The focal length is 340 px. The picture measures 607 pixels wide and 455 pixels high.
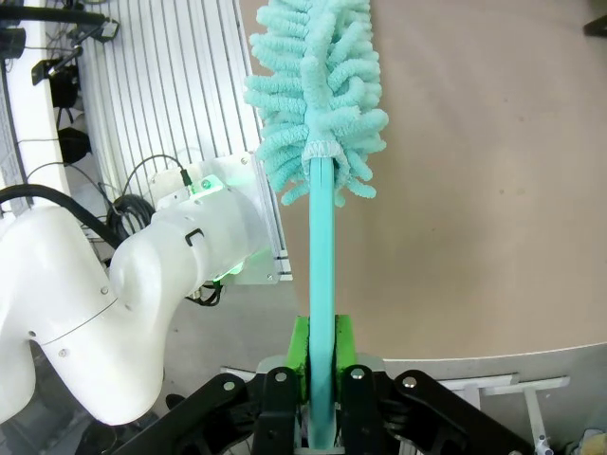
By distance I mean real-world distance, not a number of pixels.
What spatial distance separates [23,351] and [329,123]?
37.1 centimetres

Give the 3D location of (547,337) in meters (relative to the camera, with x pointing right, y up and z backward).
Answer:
(0.330, -0.138, -0.361)

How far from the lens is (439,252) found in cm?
37.5

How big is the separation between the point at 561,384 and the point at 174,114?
193.4cm

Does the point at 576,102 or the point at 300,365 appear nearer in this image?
the point at 300,365

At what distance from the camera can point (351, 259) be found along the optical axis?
0.414 m

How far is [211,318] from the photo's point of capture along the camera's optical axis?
5.785 ft

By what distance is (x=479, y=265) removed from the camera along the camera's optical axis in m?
0.365

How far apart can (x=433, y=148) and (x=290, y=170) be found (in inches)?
9.67

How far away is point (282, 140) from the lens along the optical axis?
0.468 ft

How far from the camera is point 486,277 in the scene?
0.366 m

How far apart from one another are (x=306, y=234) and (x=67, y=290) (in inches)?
11.10

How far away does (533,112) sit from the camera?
28.7cm

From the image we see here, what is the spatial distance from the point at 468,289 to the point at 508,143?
17.8 centimetres

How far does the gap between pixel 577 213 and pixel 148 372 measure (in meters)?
0.525

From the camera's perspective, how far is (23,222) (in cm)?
26.7

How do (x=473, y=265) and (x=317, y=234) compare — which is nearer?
(x=317, y=234)

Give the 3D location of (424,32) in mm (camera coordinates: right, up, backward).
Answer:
(128, 211, -297)

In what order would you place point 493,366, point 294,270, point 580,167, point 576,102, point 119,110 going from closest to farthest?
point 576,102, point 580,167, point 294,270, point 119,110, point 493,366

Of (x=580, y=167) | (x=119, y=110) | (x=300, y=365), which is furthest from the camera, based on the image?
(x=119, y=110)

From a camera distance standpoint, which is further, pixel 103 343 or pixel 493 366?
pixel 493 366

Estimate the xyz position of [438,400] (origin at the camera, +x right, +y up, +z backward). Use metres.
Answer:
(0.040, -0.049, -0.087)

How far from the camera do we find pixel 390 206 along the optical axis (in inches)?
14.83
